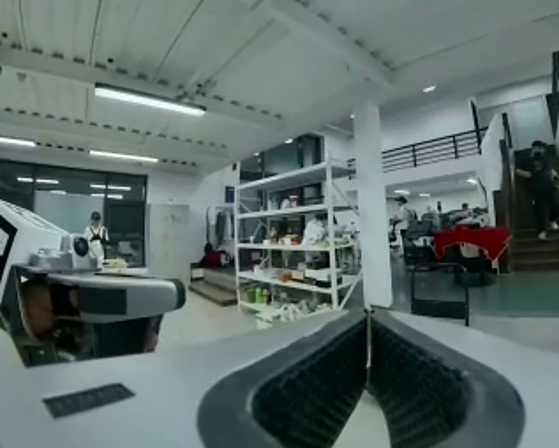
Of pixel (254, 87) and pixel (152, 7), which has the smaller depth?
It's pixel (152, 7).
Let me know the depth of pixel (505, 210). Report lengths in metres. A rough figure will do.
Around 3.0 m.
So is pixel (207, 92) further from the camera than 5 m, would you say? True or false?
False.
